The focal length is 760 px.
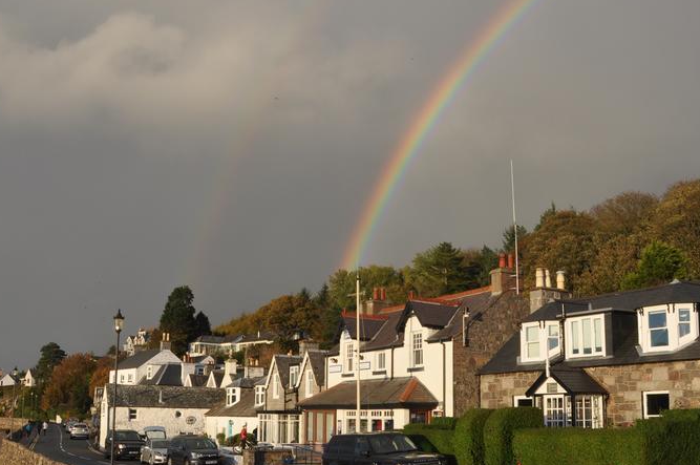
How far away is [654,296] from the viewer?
32.0 metres

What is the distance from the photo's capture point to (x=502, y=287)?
4268 centimetres

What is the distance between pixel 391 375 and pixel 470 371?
19.8ft

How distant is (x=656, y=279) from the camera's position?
51820 millimetres

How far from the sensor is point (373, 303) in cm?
5864

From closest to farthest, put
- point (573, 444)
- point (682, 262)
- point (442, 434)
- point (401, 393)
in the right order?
point (573, 444) → point (442, 434) → point (401, 393) → point (682, 262)

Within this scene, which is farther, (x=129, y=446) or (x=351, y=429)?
(x=129, y=446)

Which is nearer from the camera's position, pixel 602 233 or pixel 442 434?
pixel 442 434

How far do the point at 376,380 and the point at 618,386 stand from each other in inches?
686

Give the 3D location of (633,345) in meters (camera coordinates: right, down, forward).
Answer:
(12.18, 4.88, 31.99)

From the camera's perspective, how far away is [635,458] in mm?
23099

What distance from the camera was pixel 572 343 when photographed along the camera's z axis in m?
34.2

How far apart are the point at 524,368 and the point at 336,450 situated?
11713 mm

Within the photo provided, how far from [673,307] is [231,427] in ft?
157

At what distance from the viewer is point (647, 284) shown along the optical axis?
50.8 m

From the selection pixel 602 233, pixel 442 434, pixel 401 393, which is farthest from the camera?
pixel 602 233

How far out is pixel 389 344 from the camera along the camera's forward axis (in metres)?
45.1

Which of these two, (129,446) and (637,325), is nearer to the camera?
(637,325)

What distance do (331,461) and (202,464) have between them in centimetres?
1571

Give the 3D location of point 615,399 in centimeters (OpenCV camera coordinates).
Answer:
(1118, 703, 3128)

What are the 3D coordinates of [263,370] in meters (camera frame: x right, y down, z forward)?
(-8.92, 14.33, 78.40)

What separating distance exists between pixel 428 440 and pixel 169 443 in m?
22.8

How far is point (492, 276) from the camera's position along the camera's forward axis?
43525 millimetres
